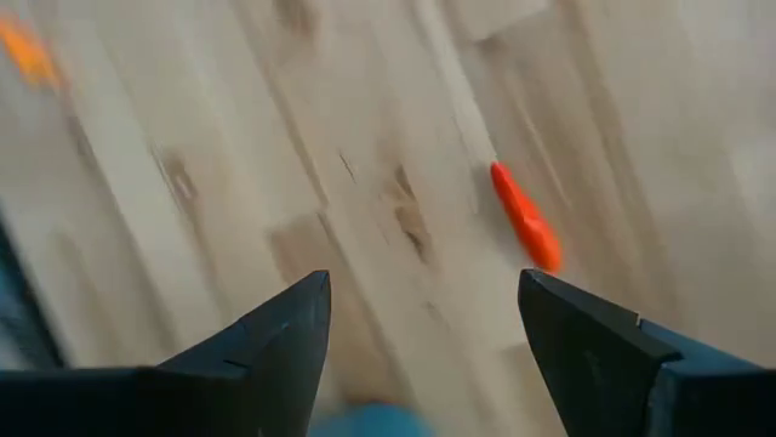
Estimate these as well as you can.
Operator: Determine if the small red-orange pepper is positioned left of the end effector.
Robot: No.
